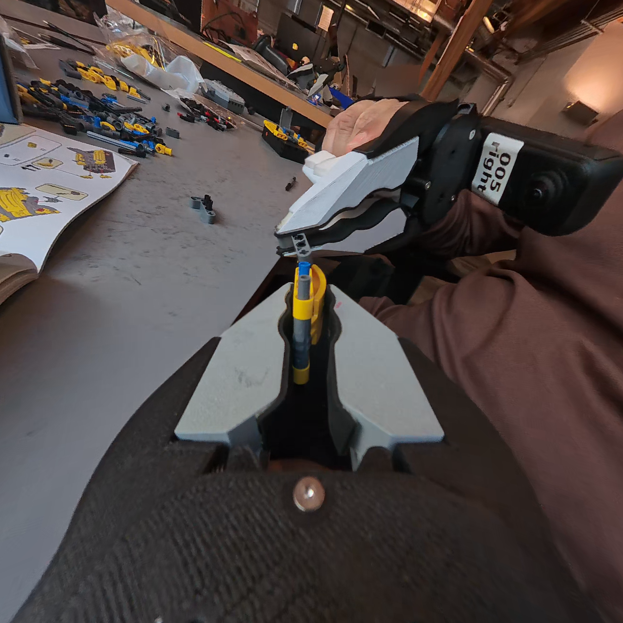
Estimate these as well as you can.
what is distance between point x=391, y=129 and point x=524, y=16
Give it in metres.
6.905 metres

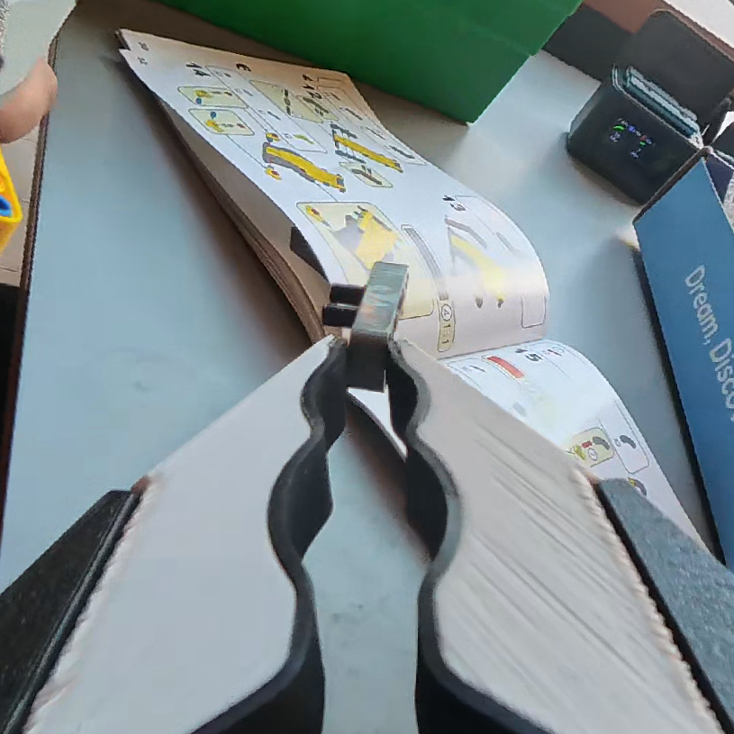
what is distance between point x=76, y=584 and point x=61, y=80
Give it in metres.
0.250 metres

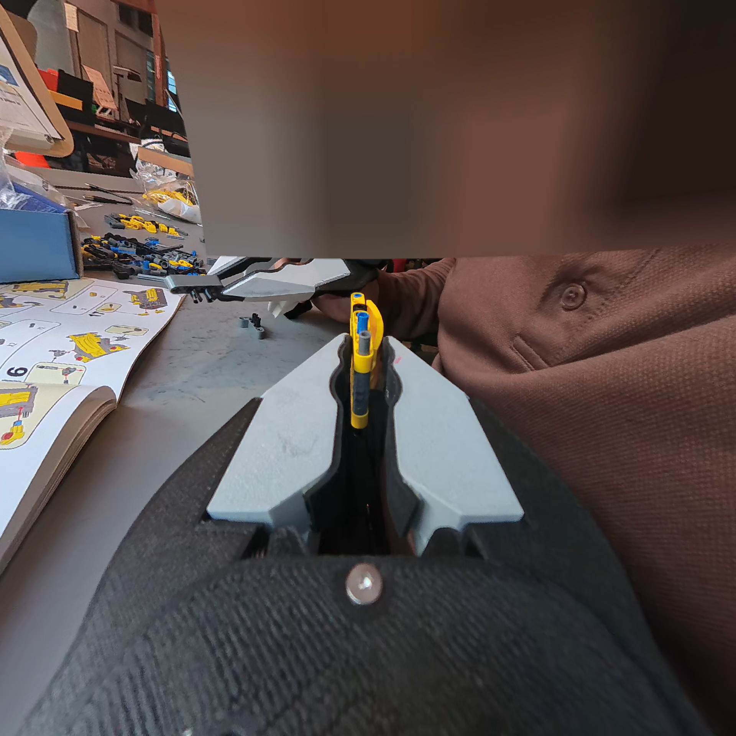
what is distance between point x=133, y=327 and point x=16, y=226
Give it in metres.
0.113 metres

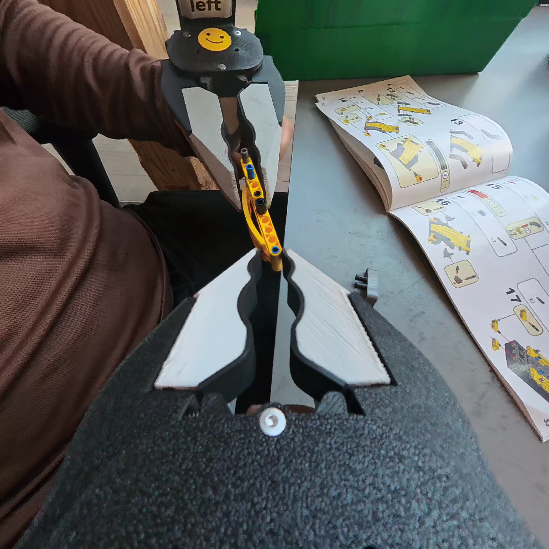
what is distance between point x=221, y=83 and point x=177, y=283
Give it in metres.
0.212 metres

